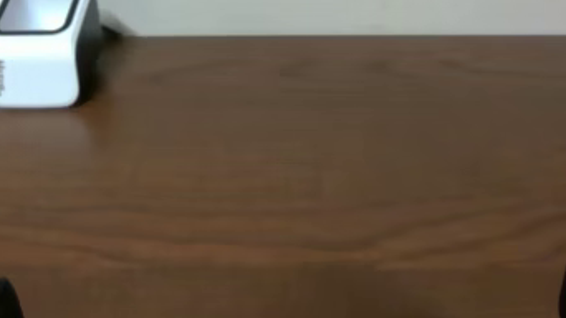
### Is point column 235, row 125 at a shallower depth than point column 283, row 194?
No

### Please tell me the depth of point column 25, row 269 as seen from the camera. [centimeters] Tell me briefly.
About 32.2 cm from the camera.

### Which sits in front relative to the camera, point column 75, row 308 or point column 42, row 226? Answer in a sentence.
Point column 75, row 308 is in front.

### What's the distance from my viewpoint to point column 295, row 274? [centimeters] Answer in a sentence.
The depth is 32.0 cm.

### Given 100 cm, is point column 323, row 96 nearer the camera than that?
Yes

